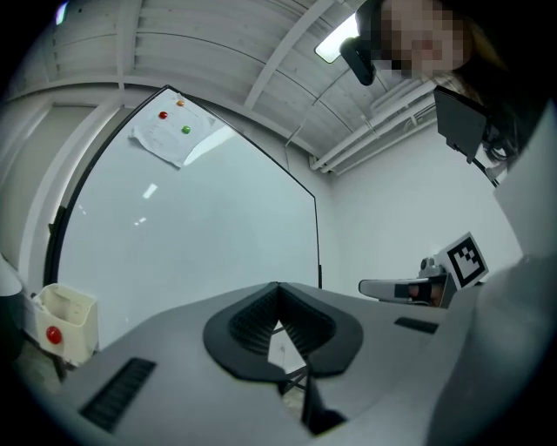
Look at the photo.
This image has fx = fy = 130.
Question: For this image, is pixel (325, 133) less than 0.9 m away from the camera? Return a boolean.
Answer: False

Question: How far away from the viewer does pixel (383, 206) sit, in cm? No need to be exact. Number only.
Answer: 141

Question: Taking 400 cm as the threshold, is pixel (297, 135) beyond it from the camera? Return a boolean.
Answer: False

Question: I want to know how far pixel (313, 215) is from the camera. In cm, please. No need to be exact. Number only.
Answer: 104

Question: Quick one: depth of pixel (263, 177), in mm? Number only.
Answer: 648

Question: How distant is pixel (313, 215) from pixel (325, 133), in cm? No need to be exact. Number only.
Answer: 148

